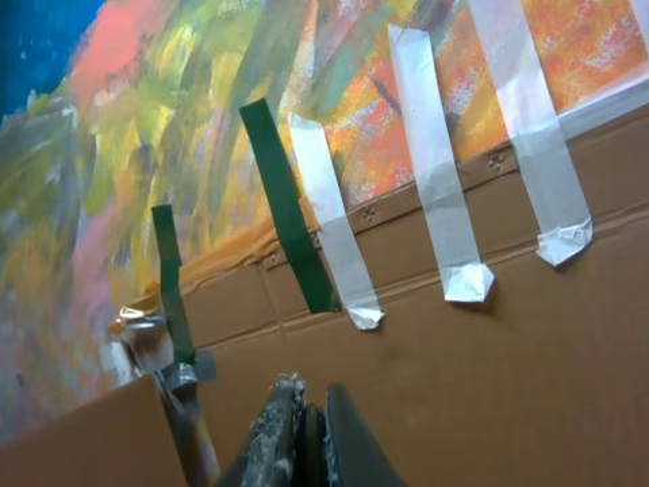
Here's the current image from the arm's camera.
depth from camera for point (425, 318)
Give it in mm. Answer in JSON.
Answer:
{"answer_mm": 496}
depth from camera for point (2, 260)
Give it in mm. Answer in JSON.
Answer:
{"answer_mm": 885}
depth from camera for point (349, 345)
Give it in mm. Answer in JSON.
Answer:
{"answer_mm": 546}
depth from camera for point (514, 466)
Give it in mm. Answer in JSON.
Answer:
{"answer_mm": 466}
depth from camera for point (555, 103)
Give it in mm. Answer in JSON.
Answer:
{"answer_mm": 418}
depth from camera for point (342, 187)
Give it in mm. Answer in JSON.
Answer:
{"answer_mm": 537}
